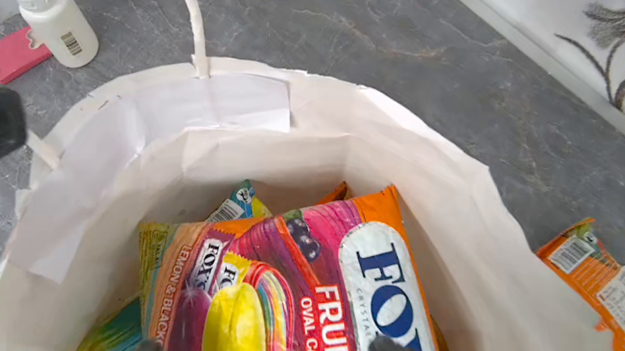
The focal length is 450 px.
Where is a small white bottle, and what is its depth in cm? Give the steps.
Position in the image: (53, 16)
Edges: (31, 31), (75, 3)
Apparent size = √((75 − 31)² + (31 − 3)²) = 52 px
True size ≈ 4.9 cm
Depth = focal length × true size / apparent size = 450 × 4.9 / 52 = 42.4 cm
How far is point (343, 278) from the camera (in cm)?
21.7
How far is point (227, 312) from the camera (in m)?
0.21
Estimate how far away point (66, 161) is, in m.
0.19
